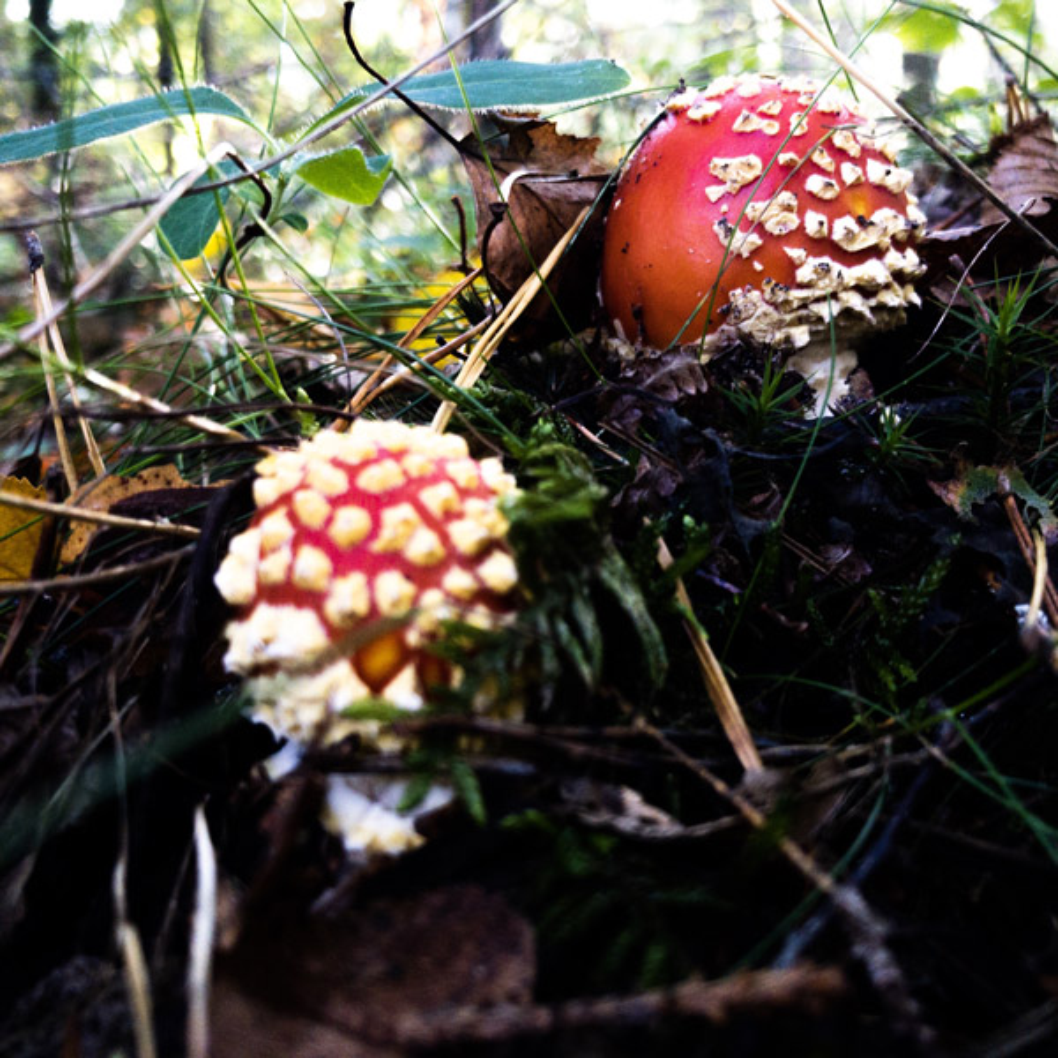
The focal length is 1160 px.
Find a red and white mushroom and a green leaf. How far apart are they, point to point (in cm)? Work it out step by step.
Red and white mushroom: pixel (760, 224), depth ≈ 22.8 cm
Green leaf: pixel (505, 87), depth ≈ 23.9 cm
Difference in the image plane ≈ 5.9 cm
Depth difference = 23.9 − 22.8 = 1.1 cm
Total distance = √(difference in the image plane² + depth difference²) = √(5.9² + 1.1²) = 6.0 cm
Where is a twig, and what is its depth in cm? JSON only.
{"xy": [623, 1009], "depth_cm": 13.4}
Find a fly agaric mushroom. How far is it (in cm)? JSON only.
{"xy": [364, 596], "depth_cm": 15.9}
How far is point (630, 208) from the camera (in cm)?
24.2
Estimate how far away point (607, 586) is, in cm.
17.2
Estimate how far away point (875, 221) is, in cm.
23.1
